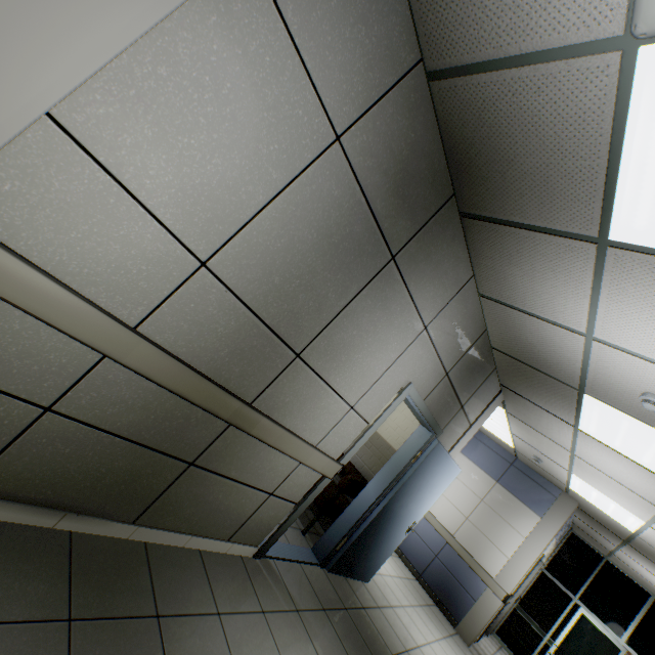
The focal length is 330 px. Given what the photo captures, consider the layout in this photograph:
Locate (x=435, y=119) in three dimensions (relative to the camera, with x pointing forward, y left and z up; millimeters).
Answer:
(2109, -695, 1341)

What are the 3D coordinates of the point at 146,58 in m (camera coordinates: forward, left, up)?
(1.24, 0.68, 1.02)

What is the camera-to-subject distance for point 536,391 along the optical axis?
3971 mm

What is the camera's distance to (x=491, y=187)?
2180 mm

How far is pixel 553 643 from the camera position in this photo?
24.0ft

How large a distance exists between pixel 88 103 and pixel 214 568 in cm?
297

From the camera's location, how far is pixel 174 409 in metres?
1.94

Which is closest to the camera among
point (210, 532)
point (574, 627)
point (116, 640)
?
point (116, 640)

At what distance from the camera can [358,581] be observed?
14.4 feet

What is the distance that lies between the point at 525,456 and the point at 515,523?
1.32 metres

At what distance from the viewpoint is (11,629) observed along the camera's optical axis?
1.34m

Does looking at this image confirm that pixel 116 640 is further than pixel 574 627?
No

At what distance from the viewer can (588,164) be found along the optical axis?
1636 mm

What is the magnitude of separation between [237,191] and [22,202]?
2.71 feet

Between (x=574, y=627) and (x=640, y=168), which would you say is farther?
(x=574, y=627)

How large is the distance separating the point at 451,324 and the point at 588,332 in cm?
108

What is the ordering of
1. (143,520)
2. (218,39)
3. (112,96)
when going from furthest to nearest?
1. (143,520)
2. (218,39)
3. (112,96)

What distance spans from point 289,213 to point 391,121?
84 centimetres

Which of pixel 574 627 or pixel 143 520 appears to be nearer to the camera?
pixel 143 520

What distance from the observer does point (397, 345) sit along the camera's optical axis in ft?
9.57

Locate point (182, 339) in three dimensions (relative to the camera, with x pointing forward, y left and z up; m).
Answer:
(1.78, 0.79, -0.06)

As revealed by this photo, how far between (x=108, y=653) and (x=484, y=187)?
3.31 m

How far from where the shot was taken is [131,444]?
188cm
